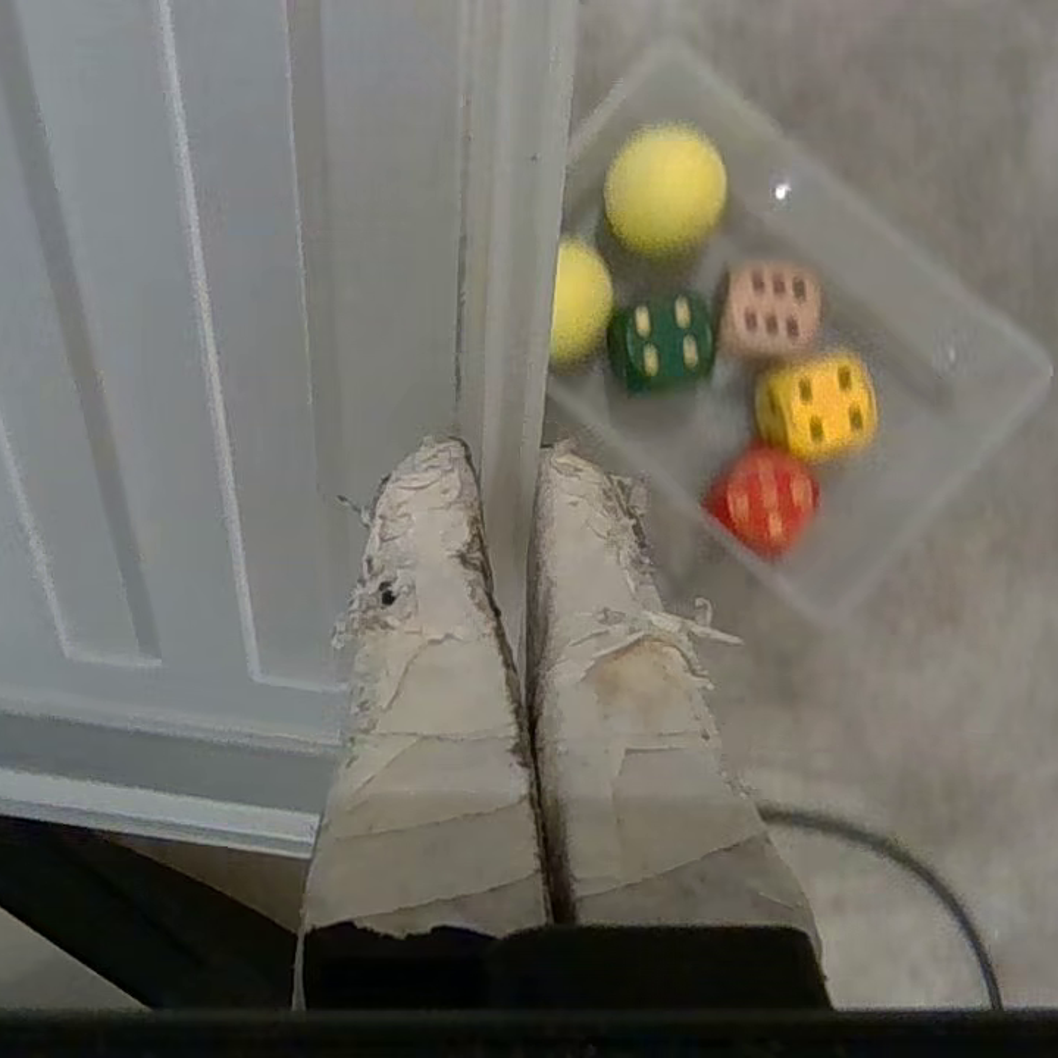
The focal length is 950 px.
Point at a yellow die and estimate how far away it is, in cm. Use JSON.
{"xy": [816, 407], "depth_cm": 50.1}
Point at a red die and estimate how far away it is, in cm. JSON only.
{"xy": [761, 498], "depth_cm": 50.5}
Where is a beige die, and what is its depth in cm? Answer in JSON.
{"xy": [772, 310], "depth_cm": 50.1}
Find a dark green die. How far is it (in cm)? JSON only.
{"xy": [661, 341], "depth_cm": 50.3}
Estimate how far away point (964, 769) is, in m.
0.553
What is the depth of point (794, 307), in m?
0.501
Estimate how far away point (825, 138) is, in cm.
54.9
